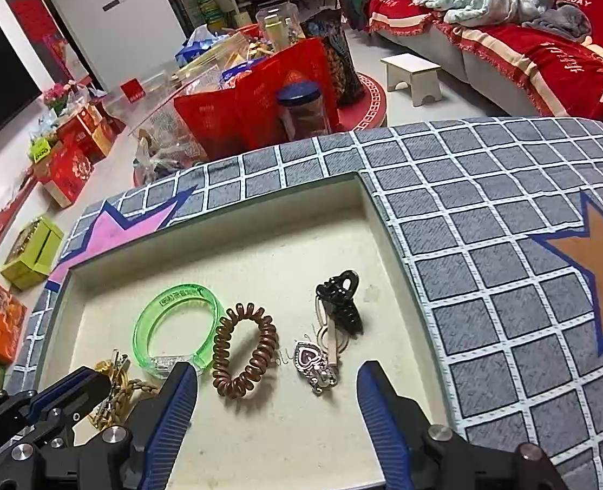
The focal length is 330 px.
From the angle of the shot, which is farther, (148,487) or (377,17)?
(377,17)

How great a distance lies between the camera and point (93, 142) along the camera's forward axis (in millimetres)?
2036

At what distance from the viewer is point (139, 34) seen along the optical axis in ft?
11.306

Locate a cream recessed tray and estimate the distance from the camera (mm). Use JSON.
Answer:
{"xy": [274, 252], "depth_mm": 261}

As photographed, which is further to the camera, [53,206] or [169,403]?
[53,206]

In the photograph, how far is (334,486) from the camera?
140mm

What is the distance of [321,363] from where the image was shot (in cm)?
18.8

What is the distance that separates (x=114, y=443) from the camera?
0.059 m

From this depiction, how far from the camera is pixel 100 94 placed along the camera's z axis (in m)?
2.597

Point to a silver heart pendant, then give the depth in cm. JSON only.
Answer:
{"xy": [309, 359], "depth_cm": 19.1}

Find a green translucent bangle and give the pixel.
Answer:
(175, 295)

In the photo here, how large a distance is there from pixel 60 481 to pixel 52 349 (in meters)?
0.244

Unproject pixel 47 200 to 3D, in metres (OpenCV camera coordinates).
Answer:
(-1.655, -0.351, 1.721)

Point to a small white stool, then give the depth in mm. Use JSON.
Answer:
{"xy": [411, 73], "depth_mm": 1343}

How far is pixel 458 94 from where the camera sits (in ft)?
4.774

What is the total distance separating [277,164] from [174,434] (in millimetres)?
306

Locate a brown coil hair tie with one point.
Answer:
(225,349)

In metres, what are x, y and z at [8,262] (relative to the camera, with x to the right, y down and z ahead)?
(-1.545, 0.032, 1.264)

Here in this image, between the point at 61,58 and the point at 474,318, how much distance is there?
391.4 centimetres

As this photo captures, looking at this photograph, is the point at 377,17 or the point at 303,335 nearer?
the point at 303,335

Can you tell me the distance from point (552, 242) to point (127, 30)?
495.1 cm

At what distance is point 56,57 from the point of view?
2284 millimetres
